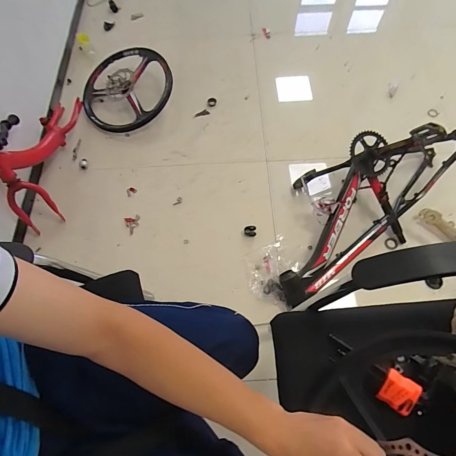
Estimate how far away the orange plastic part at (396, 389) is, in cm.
50.2
